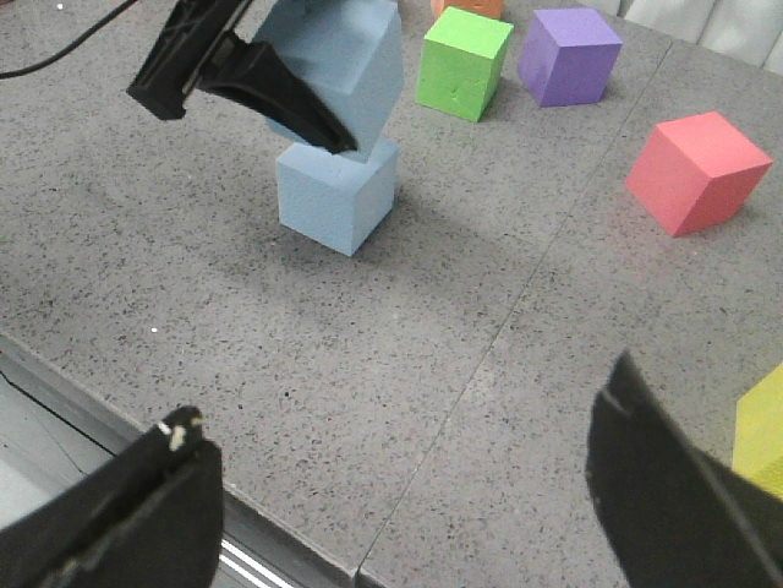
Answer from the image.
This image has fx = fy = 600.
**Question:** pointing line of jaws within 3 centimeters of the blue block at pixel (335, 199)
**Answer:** No

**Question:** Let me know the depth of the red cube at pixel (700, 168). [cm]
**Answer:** 42 centimeters

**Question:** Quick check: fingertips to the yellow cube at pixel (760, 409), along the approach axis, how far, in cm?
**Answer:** 20 centimeters

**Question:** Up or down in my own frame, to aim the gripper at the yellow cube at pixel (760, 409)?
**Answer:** Down

